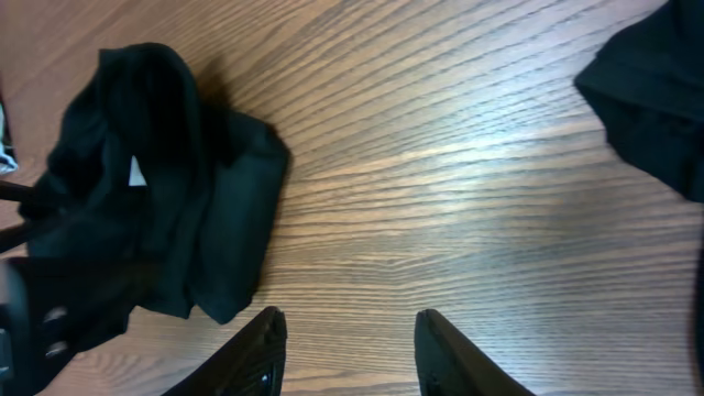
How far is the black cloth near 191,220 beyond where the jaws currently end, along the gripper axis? 18 cm
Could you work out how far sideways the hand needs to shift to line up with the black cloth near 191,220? 13 cm to the left
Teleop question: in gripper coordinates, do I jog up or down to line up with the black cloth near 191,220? down
